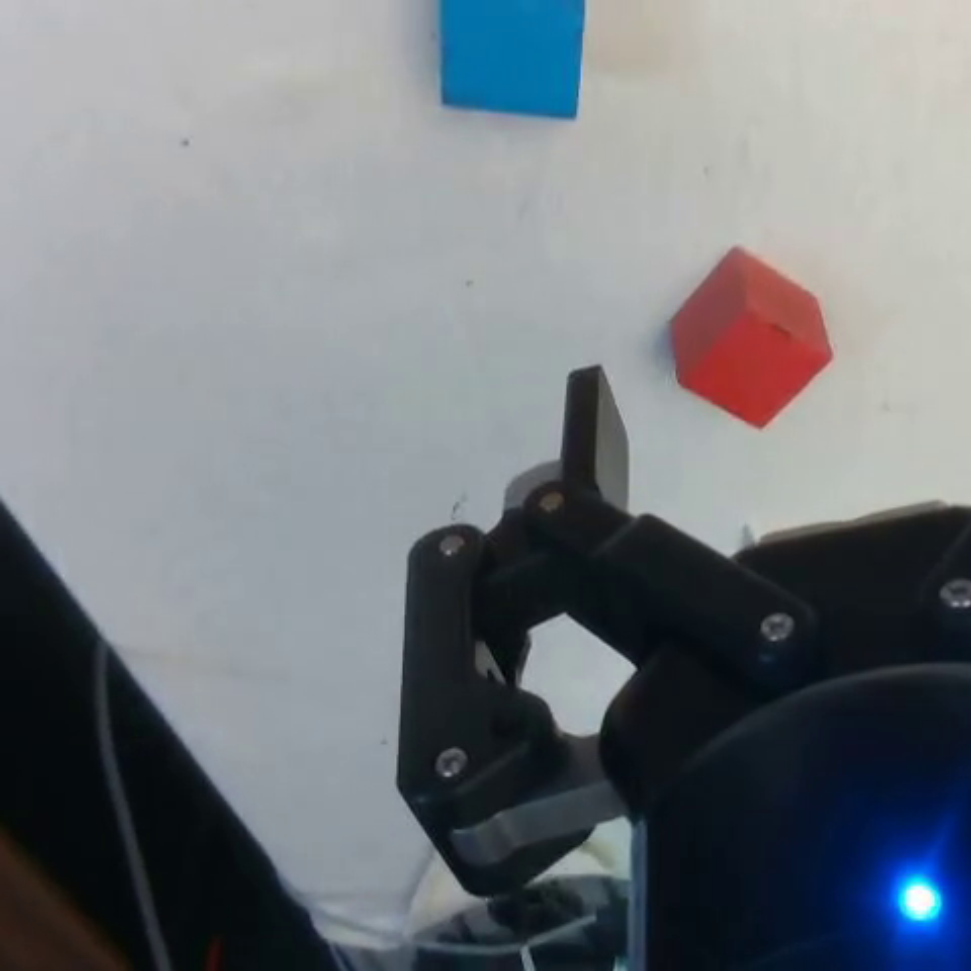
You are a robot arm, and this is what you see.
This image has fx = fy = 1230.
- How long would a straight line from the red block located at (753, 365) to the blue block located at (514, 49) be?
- About 16.9 cm apart.
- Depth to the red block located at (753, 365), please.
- Approximately 53.6 cm.
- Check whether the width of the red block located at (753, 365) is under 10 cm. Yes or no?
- yes
